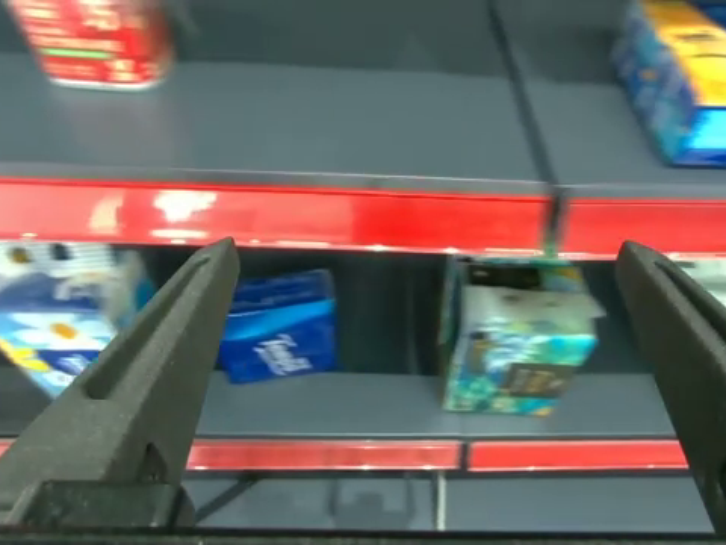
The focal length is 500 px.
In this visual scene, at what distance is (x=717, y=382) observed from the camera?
0.271 ft

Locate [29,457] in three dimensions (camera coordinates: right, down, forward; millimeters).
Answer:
(-45, 25, 70)

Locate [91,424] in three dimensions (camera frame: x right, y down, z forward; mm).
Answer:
(-40, 22, 76)

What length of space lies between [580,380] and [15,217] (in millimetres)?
635

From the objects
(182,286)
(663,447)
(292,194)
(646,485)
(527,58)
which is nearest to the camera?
(182,286)

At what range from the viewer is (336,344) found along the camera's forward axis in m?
0.699

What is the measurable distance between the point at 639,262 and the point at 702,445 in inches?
1.65

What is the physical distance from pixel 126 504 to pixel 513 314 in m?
0.455

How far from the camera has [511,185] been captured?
310 mm

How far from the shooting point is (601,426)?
24.16 inches

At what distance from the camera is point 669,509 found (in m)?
0.889

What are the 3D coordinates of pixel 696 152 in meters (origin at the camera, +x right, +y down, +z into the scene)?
(0.211, -0.076, 0.304)

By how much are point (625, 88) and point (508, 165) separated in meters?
0.142

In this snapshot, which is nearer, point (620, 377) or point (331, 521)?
point (620, 377)

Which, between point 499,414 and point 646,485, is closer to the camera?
point 499,414

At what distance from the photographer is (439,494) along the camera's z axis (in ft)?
2.968

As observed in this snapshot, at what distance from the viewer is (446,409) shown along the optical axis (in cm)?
62.8

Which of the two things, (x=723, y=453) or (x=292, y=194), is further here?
(x=292, y=194)

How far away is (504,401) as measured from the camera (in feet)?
1.961

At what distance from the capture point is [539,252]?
31.2 centimetres

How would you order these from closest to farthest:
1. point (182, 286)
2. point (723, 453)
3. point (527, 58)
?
point (723, 453) < point (182, 286) < point (527, 58)

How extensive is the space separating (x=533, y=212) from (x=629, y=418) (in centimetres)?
45.4

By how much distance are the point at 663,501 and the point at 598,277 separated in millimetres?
480
